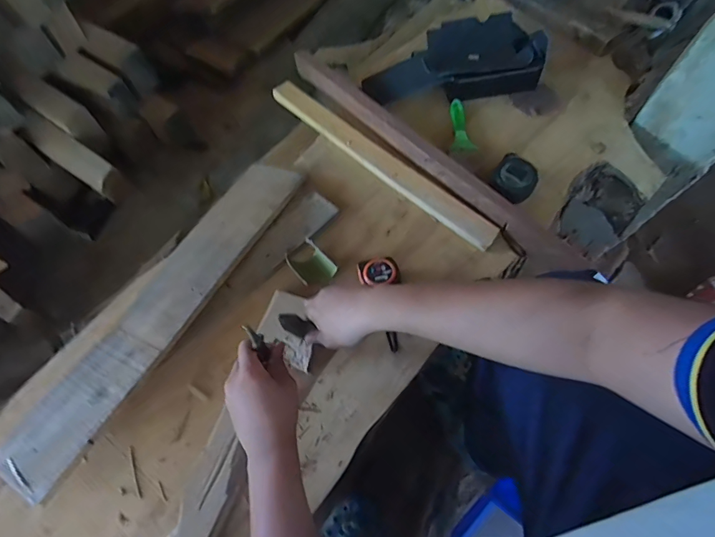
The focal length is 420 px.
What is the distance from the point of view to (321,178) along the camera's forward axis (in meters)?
0.82

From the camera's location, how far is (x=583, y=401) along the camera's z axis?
395 millimetres

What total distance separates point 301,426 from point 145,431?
0.22m

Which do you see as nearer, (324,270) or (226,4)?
(324,270)

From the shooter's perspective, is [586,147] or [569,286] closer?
[569,286]

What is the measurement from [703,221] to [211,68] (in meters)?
1.66

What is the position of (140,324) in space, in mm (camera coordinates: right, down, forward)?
(-328, 84, 637)

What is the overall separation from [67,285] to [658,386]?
126.3 centimetres

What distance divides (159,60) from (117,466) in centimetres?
136.1

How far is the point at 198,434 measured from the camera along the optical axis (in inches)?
23.42

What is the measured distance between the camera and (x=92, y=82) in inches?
41.31

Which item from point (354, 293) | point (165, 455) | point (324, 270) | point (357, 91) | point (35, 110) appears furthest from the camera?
point (35, 110)

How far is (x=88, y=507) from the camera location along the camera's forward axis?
1.811 feet

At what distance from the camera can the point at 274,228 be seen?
0.72m

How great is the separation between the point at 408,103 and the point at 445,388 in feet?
1.77

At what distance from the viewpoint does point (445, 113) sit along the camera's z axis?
0.82 m

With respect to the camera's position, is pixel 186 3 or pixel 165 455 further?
pixel 186 3

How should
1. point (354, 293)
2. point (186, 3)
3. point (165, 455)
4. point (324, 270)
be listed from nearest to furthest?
point (354, 293), point (165, 455), point (324, 270), point (186, 3)

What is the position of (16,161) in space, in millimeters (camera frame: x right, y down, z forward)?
(-777, -244, 962)

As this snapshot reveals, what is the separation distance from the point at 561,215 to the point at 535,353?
793 mm

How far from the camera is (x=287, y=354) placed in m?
0.62

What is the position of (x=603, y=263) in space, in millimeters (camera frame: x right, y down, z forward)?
(644, -14, 1107)

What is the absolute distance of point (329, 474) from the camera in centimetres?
55.7
